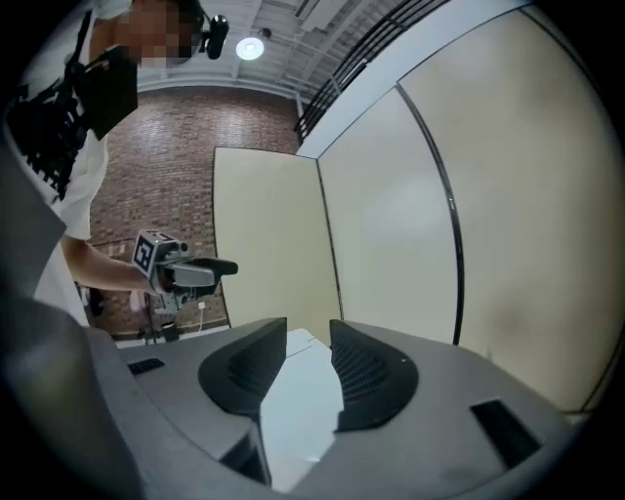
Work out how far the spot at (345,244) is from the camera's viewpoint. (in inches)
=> 44.2 in.
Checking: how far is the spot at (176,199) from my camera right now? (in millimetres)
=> 1853 mm.
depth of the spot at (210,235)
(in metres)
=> 2.087 m.
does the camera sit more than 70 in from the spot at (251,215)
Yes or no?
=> No.
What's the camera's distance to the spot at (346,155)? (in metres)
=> 0.966 m.
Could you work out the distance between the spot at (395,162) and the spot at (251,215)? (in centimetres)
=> 93.6 cm.
